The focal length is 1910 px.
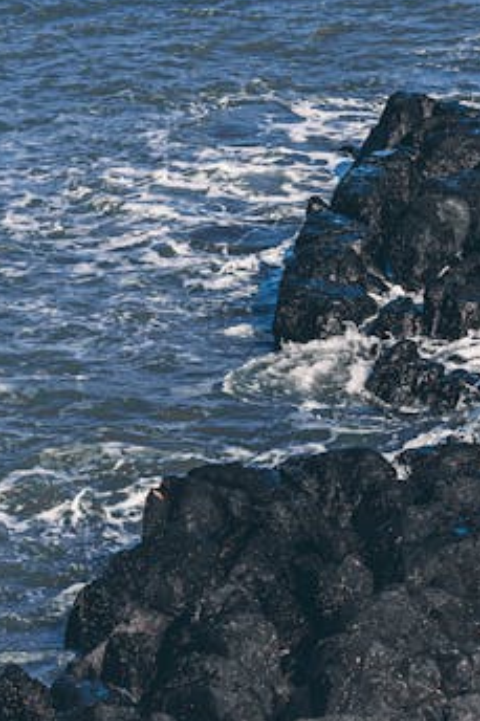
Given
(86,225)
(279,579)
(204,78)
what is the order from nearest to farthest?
(279,579) < (86,225) < (204,78)

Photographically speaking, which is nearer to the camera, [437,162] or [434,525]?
[434,525]

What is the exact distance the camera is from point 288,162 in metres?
41.6

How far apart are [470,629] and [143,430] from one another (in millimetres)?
8694

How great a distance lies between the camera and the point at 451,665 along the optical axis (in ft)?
72.2

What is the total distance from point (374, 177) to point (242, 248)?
296 centimetres

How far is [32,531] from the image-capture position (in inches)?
1077

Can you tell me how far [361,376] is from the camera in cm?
3183

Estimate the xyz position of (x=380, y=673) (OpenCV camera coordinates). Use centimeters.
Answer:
(158, 353, 2144)

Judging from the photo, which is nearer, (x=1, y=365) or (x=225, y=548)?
(x=225, y=548)

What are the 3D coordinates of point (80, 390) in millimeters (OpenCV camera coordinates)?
(-2654, 507, 31726)

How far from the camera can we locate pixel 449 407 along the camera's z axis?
3073 cm

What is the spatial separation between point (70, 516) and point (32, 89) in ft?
70.1

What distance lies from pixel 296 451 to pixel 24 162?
578 inches

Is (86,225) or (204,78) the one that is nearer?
(86,225)

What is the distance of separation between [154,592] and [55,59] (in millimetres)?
27603

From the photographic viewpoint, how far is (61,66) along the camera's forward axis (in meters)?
48.9

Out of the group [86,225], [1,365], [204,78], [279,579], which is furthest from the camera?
[204,78]

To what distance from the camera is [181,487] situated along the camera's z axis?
85.4 feet

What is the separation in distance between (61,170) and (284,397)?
11970 mm

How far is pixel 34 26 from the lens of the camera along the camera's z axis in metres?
52.0

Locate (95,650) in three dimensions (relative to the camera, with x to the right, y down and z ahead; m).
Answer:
(-1.79, 3.58, 23.48)

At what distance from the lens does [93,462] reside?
1153 inches
